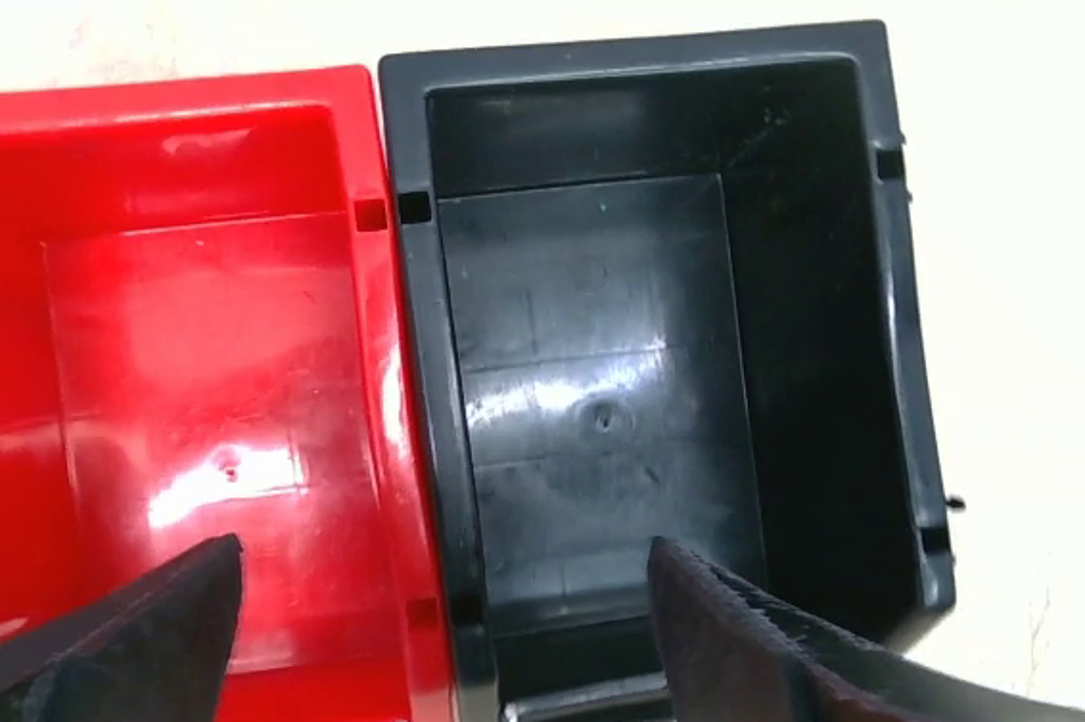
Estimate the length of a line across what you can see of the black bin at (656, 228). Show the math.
True span: about 11.7 cm
Edge pixels: (423, 407), (920, 346)
Span in pixels = sqrt((920 - 423)^2 + (407 - 346)^2) = 501 px
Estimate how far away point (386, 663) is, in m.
0.235
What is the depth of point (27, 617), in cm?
19.8
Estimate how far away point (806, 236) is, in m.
0.202
